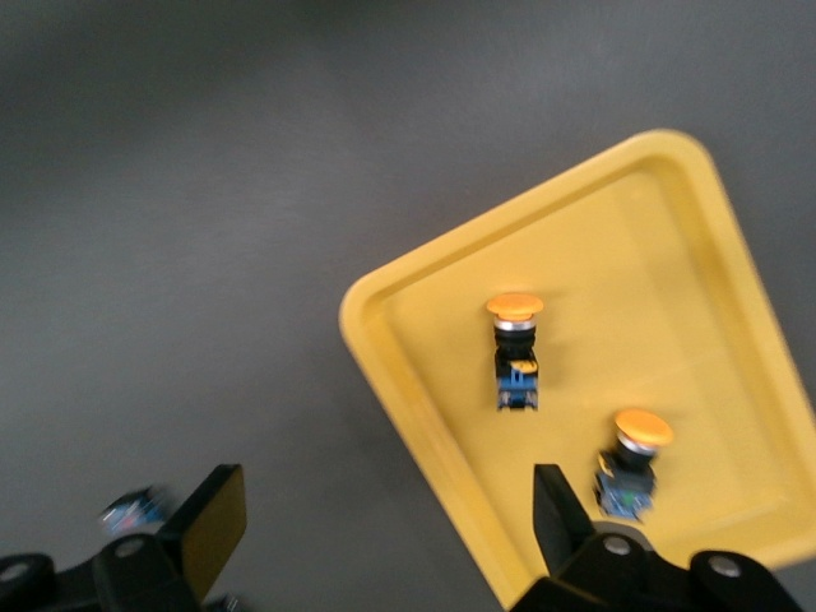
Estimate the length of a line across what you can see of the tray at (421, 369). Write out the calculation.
True size ≈ 26.7 cm
Edges: (436, 494), (775, 319)
Apparent size = √((775 - 436)² + (494 - 319)²) = 382 px
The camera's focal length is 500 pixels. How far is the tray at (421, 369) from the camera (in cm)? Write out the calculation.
Distance from the camera = focal length · true size / apparent size = 500 · 26.7 / 382 = 34.9 cm
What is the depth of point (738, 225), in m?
0.334
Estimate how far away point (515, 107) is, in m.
0.332
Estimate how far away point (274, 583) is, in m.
0.466
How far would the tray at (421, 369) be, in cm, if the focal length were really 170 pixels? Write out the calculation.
Distance from the camera = focal length · true size / apparent size = 170 · 26.7 / 382 = 11.9 cm
